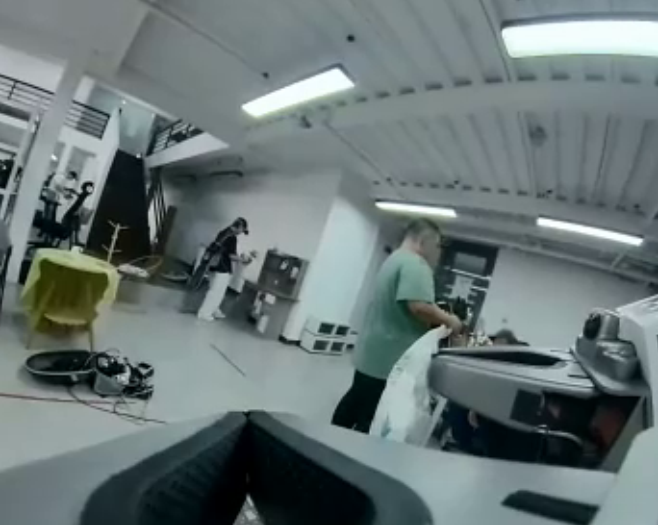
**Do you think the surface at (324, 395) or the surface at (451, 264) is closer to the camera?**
The surface at (324, 395).

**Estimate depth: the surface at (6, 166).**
1.48 meters.

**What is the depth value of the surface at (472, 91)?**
2.06 meters.

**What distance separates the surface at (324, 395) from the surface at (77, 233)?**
3.72 meters.

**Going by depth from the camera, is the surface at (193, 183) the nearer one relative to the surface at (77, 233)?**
Nope.

